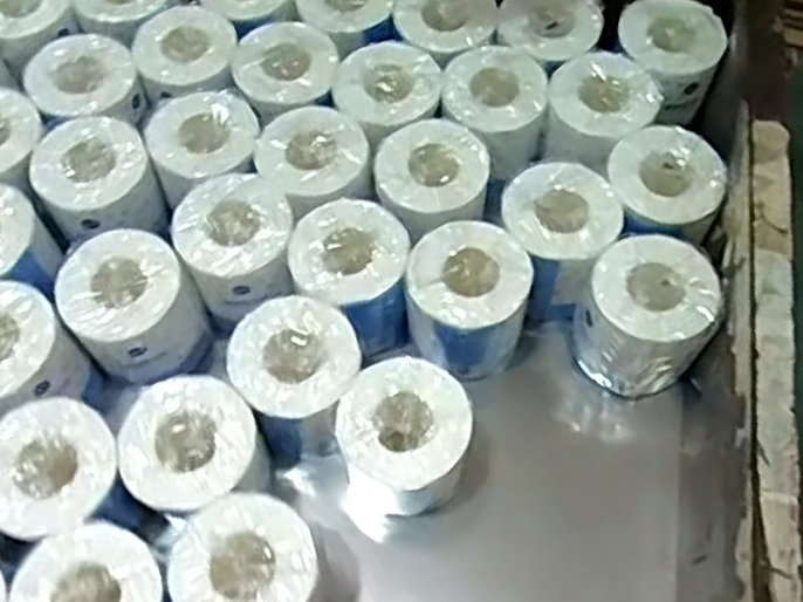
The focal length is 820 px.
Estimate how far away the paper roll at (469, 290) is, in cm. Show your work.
Edge pixels: (469, 220), (469, 379)
Physical size ≈ 13.3 cm
Apparent size = 379 - 220 = 159 px
Distance from the camera = focal length * physical size / apparent size = 820 * 13.3 / 159 = 68.6 cm
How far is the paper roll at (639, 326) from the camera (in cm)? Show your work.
Edge pixels: (648, 234), (648, 395)
Physical size ≈ 13.4 cm
Apparent size = 395 - 234 = 161 px
Distance from the camera = focal length * physical size / apparent size = 820 * 13.4 / 161 = 68.2 cm
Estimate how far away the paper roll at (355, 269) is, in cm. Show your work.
Edge pixels: (365, 200), (365, 359)
Physical size ≈ 13.5 cm
Apparent size = 359 - 200 = 159 px
Distance from the camera = focal length * physical size / apparent size = 820 * 13.5 / 159 = 69.6 cm
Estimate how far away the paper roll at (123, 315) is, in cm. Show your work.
Edge pixels: (87, 239), (174, 374)
Physical size ≈ 13.4 cm
Apparent size = sqrt((174 - 87)^2 + (374 - 239)^2) = 161 px
Distance from the camera = focal length * physical size / apparent size = 820 * 13.4 / 161 = 68.2 cm
